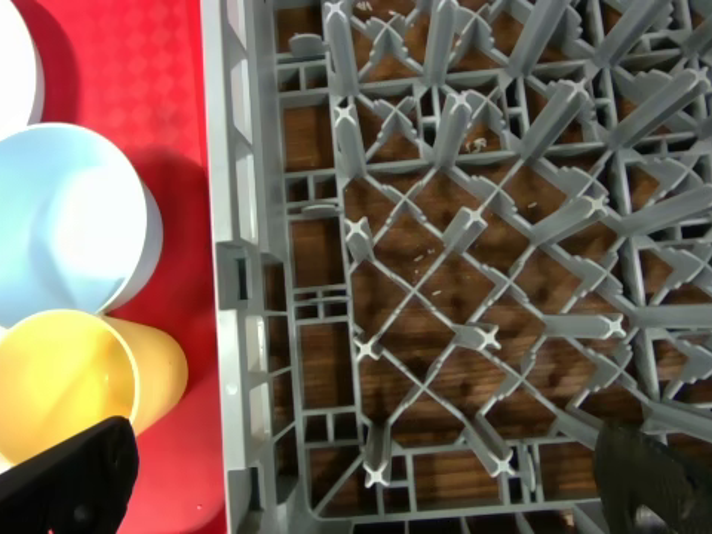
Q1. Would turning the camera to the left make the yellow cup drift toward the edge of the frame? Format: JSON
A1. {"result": "no"}

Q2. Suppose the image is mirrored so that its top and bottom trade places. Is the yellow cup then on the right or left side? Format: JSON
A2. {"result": "left"}

